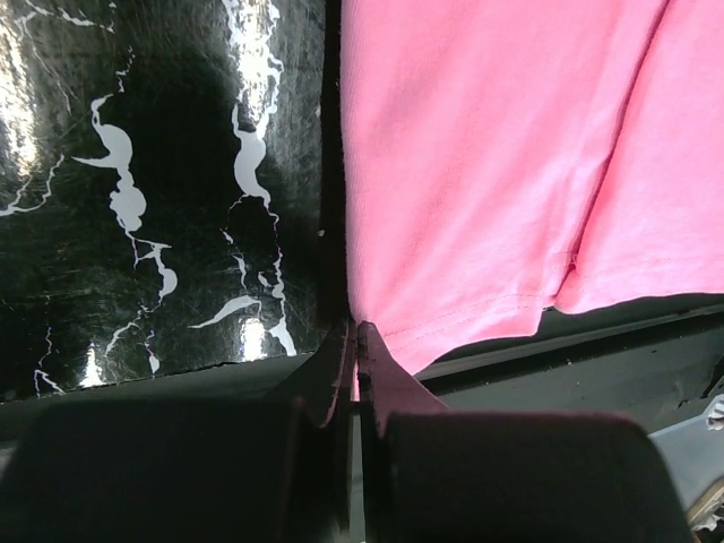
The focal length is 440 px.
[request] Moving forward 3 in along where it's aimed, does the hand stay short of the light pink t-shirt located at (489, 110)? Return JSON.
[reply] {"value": false}
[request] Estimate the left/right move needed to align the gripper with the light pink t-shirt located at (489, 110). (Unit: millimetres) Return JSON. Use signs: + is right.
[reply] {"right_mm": 42}
